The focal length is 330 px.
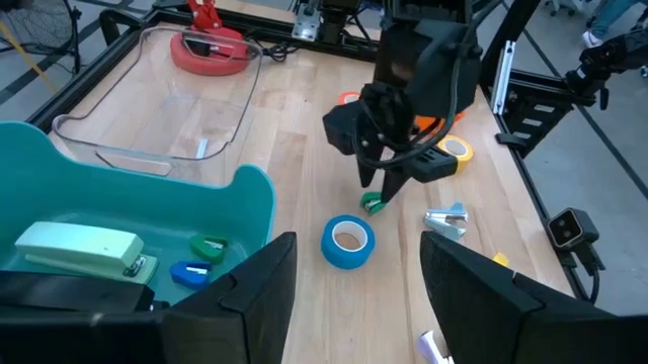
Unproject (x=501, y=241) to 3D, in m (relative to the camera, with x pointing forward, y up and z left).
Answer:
(0.452, -0.078, -0.243)

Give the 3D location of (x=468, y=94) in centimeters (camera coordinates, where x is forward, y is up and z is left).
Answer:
(28.2, 7.8, -12.2)

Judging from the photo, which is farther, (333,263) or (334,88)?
(334,88)

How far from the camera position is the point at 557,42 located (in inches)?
125.24

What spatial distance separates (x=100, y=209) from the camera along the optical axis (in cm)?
36.1

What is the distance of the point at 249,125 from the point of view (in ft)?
1.697

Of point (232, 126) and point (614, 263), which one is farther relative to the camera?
point (614, 263)

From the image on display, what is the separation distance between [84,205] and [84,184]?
0.108 ft

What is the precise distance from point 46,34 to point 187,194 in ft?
6.935

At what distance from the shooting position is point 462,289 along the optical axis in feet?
0.258

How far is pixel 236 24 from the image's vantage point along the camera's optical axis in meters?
0.700

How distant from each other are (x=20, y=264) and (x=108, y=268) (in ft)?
0.318

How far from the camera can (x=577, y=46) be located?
320.5 cm

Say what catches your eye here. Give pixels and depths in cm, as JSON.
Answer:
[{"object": "pale green stapler", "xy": [81, 248], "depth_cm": 29.2}]

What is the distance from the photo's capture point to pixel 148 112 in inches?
19.58

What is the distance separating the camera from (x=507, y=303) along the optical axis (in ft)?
0.203

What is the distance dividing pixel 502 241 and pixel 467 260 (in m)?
0.431

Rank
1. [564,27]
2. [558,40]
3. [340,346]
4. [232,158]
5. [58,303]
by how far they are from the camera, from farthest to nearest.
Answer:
[564,27], [558,40], [232,158], [340,346], [58,303]
